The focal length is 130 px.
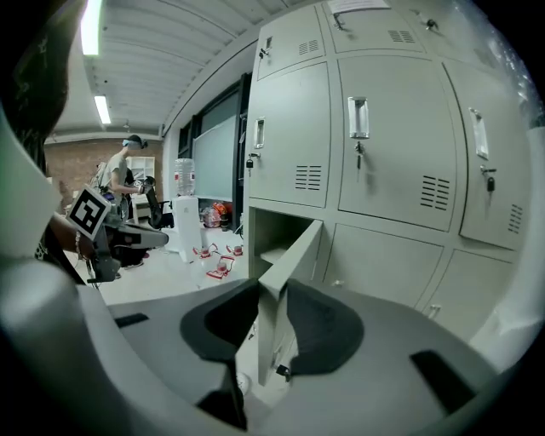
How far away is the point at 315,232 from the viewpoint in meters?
0.23

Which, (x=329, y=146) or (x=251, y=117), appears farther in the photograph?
(x=251, y=117)

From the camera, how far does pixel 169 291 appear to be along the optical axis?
1001 millimetres

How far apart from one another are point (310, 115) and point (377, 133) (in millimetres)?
169

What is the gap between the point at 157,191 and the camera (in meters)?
3.16

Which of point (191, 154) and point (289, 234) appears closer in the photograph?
point (289, 234)

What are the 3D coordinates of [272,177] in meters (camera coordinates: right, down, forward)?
(0.004, -0.111, 0.373)

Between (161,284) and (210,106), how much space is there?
2.94 metres

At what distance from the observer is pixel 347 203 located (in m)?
0.26

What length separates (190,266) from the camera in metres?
1.41

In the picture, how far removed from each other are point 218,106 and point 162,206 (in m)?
2.12

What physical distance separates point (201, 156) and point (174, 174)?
1.18 metres

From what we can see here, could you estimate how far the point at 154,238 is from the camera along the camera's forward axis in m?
0.22

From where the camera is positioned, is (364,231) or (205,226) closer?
(364,231)

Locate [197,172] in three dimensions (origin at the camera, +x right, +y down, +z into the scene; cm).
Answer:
(-151.9, -87.7, 237.1)

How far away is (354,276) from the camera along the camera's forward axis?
0.27 m

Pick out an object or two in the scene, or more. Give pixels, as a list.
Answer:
- door (283,278)

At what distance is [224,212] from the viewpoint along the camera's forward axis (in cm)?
178.7
